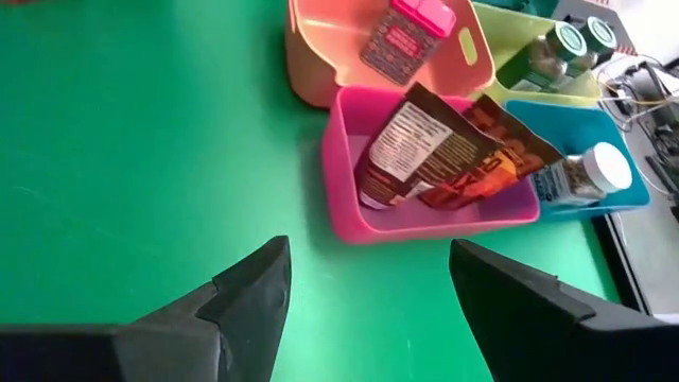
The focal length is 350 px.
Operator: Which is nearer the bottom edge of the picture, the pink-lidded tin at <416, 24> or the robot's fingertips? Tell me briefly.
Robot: The robot's fingertips are closer to the bottom edge than the pink-lidded tin at <416, 24>.
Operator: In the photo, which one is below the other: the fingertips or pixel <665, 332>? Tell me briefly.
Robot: In the photo, pixel <665, 332> is below the fingertips.
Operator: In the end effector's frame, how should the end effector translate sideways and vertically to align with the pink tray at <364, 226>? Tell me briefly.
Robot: It's 0.1 inches to the right and 2.0 inches down.
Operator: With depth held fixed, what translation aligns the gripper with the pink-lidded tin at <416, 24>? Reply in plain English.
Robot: 2.2 inches to the right and 3.6 inches up in the gripper's frame.
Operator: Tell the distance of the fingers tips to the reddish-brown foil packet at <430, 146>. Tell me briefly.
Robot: Something like 6.7 inches.
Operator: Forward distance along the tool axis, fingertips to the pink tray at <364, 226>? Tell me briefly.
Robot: 4.9 inches.
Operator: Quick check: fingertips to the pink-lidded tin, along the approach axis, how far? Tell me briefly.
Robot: Estimated 10.6 inches.
